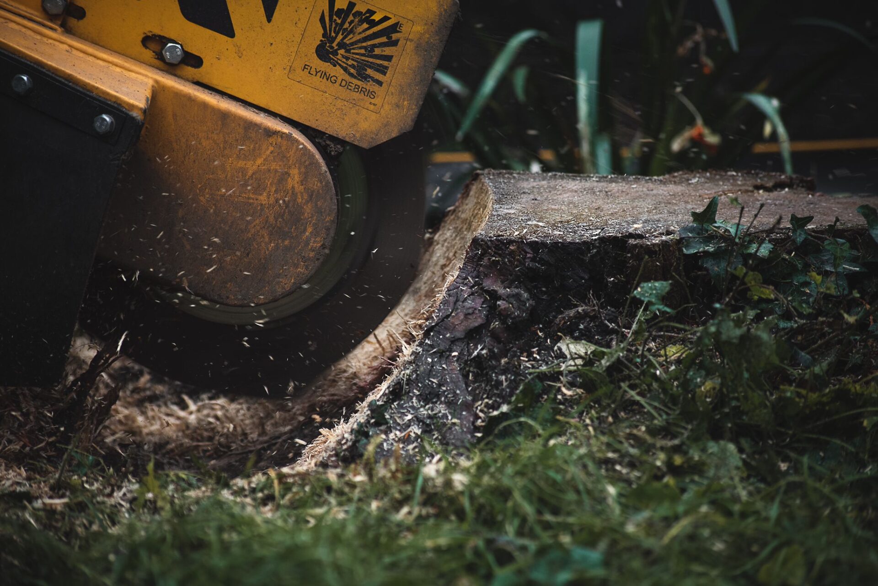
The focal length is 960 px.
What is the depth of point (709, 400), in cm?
68.2
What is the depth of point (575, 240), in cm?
76.7
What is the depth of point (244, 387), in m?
0.916
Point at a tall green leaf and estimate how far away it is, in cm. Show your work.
Pixel: (586, 88)
Endpoints: (586, 172), (588, 21)
Span in pixels = √((588 - 586)² + (172 - 21)²) = 151 px
Physical span ≈ 19.8 cm
Depth = focal length · physical span / span in pixels = 960 · 19.8 / 151 = 125.9 cm
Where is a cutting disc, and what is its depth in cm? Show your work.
Pixel: (293, 318)
Endpoints: (138, 360), (422, 221)
Span in pixels = √((422 - 138)² + (360 - 221)²) = 316 px
Physical span ≈ 29.5 cm
Depth = focal length · physical span / span in pixels = 960 · 29.5 / 316 = 89.6 cm
